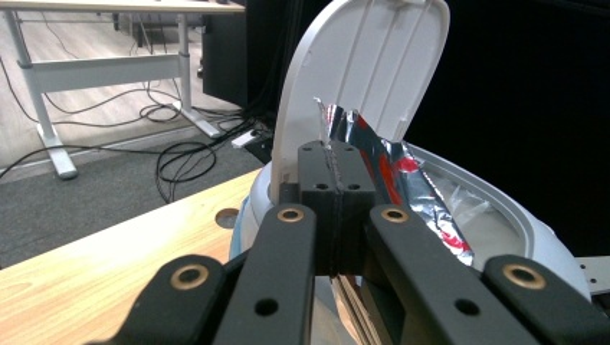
The surface at 108,95 — depth?
=> Around 6.7 feet
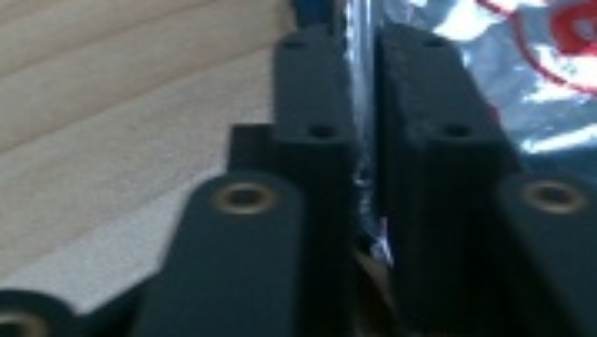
The surface at 468,278 — depth?
=> Around 0.3 feet
